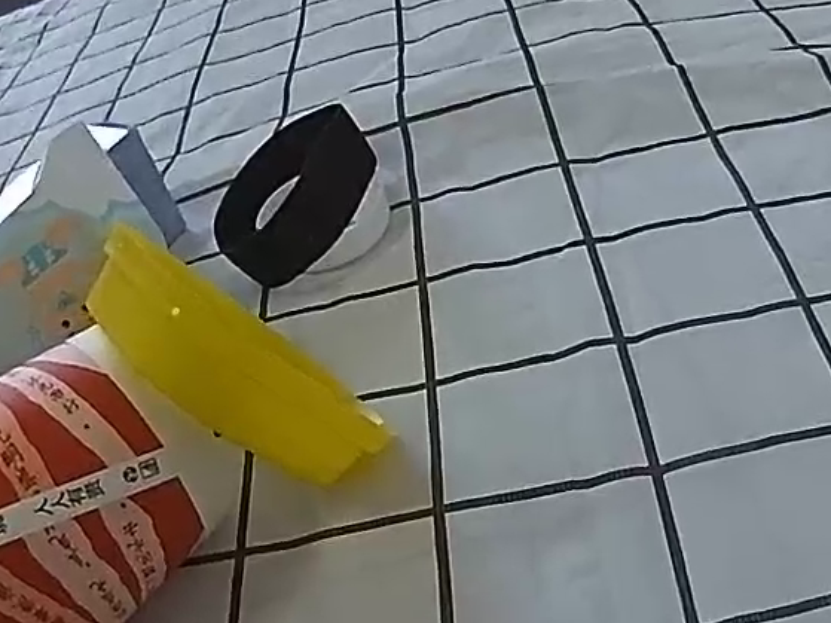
> Which side of the paper cup at 9,527, right or left in the camera view, faces away from the yellow lid at 208,353?
left
> Placing a thin print of this photo face up on a lightbox and looking down, which side would the yellow lid at 208,353 appear on: right or left?
left
> Rotating the image by a full turn, which half holds the paper cup at 9,527, right or left?
left
> If you swept your eyes down from the top edge of the picture, which of the yellow lid at 208,353 or the paper cup at 9,527 would you come to first?
the yellow lid
